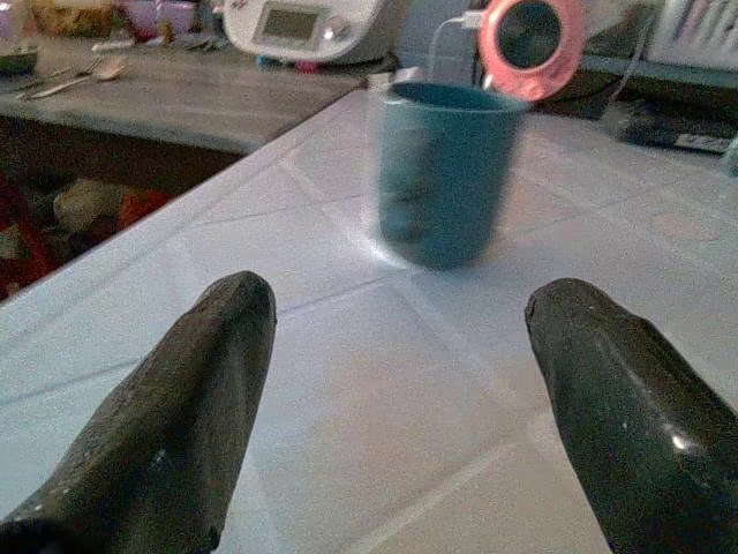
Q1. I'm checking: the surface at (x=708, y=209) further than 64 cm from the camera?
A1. No.

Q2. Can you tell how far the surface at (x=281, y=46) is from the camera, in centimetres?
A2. 75.7 cm, roughly.

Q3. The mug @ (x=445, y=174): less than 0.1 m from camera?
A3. No.

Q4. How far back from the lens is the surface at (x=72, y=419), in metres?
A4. It's about 0.146 m away.

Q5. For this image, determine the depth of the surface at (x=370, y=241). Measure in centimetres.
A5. Estimated at 26.6 cm.

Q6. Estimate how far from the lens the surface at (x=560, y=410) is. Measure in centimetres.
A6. Somewhere near 8.7 cm.

